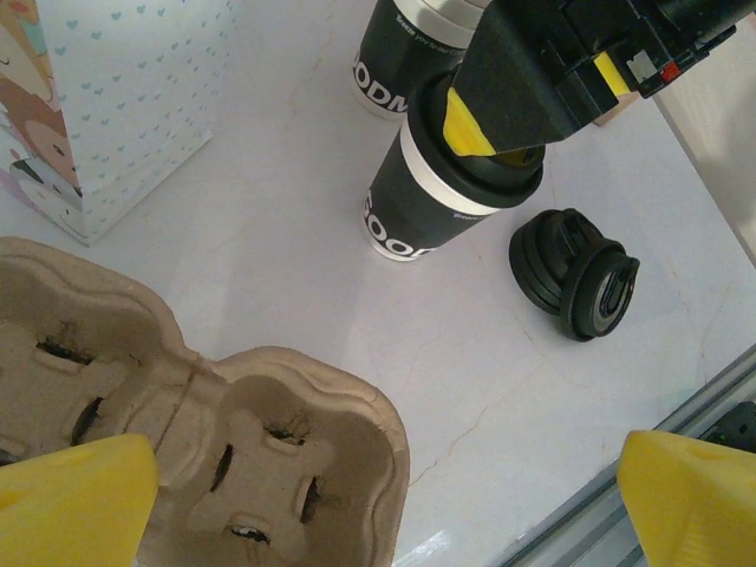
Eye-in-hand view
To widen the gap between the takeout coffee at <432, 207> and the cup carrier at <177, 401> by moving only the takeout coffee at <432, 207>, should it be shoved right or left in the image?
Right

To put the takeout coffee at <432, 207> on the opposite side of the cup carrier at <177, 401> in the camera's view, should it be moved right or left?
Left

